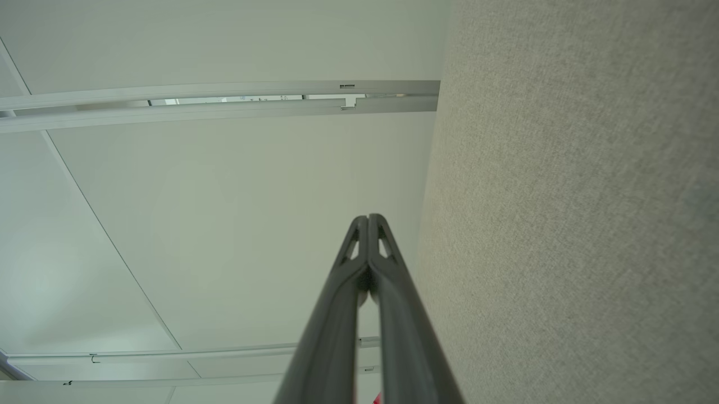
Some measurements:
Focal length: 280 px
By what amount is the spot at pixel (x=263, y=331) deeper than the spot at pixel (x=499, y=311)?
By about 87.4 cm.
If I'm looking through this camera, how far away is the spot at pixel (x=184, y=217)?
Somewhere near 80.7 cm.
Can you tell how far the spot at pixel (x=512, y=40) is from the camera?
The spot at pixel (x=512, y=40) sits about 20.4 cm away.
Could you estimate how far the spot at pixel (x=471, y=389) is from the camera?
30.0 cm from the camera.
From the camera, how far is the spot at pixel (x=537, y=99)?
About 18.0 cm from the camera.
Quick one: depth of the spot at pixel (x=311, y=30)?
61.1 cm or so.
